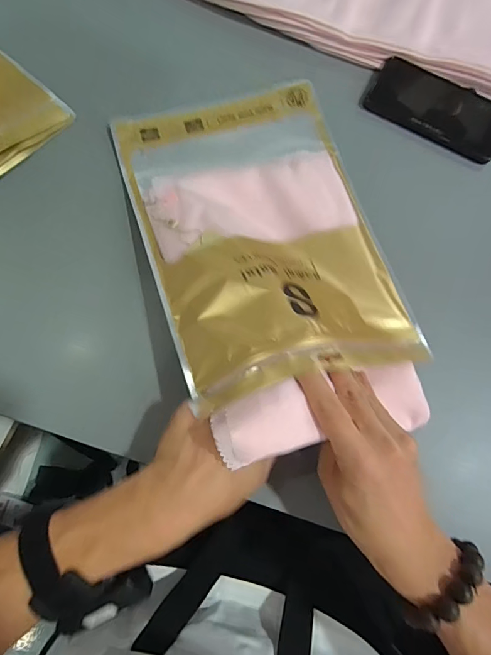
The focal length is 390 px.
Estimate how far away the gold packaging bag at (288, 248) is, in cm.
38.7
